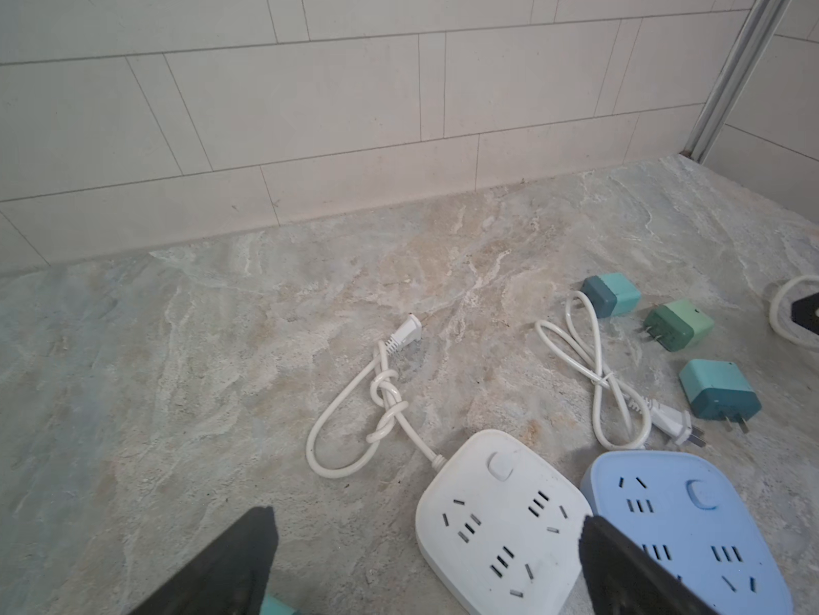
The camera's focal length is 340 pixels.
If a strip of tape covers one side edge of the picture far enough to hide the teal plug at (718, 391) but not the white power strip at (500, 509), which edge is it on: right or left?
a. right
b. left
a.
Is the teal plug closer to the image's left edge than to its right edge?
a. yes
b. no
b.
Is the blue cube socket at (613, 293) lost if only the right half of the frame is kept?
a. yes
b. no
b.
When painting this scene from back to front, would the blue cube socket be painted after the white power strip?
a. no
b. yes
a.
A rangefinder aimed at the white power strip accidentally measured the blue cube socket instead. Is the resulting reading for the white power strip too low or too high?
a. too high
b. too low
a.
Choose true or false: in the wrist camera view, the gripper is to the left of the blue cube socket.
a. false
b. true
b.
